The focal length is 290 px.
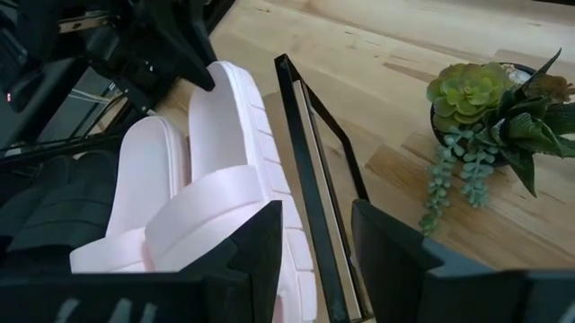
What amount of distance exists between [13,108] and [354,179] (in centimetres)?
99.3

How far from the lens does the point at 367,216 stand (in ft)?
0.291

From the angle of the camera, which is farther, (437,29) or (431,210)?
(437,29)

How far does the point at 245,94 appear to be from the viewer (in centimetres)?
23.7

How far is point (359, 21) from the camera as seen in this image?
460 millimetres

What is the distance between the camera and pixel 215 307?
1.52 inches

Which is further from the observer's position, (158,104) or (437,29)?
(158,104)

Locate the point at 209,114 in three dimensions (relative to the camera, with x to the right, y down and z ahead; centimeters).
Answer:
(-7.3, -4.2, 25.7)

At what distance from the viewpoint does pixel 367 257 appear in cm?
8.8

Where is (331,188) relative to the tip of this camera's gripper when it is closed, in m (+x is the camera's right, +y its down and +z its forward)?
(0.020, 0.002, 0.113)

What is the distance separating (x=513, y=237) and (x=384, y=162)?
0.486 ft

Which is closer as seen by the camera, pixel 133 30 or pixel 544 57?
pixel 133 30

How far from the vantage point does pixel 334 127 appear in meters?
0.355

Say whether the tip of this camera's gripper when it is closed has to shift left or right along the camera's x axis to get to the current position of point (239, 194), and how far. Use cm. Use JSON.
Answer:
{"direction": "left", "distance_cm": 4.3}

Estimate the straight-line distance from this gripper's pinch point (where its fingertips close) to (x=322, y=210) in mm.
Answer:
71

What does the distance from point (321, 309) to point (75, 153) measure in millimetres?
606

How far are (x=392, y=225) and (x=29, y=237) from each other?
1.073 ft

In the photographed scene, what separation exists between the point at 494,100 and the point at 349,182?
180 mm

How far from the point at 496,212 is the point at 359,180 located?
14.5cm

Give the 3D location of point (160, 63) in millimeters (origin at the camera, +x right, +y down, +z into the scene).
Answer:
(-114, -85, 249)

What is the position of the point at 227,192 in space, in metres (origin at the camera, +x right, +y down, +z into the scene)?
(-0.040, 0.019, 0.177)

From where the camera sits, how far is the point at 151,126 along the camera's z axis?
0.957 ft

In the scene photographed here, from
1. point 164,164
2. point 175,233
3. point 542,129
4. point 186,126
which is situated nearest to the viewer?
point 175,233

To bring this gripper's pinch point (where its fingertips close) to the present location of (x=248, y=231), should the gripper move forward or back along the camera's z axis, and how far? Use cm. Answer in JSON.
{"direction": "back", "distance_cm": 3.2}

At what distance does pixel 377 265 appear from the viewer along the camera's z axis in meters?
0.081

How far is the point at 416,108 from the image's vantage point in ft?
1.209

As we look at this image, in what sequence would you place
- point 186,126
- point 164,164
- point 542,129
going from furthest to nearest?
1. point 186,126
2. point 164,164
3. point 542,129
